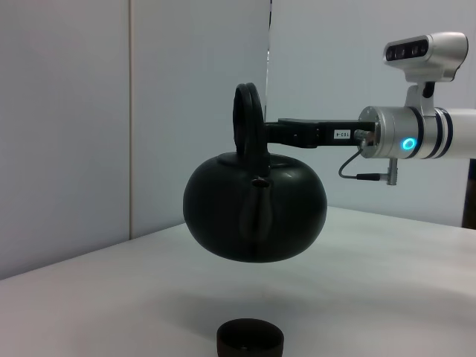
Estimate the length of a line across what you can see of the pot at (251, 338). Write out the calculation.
Physical size: about 5.0 cm
Opposite edges: (216, 337), (283, 337)
Size in pixels = 283 - 216 = 67 px
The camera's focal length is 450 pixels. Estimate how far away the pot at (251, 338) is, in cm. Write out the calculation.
Depth = focal length * physical size / size in pixels = 450 * 5.0 / 67 = 33.6 cm
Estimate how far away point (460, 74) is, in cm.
78.8
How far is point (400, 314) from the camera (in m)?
0.454
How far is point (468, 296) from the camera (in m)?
0.504
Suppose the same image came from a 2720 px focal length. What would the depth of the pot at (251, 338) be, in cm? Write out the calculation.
Depth = focal length * physical size / size in pixels = 2720 * 5.0 / 67 = 203.0 cm
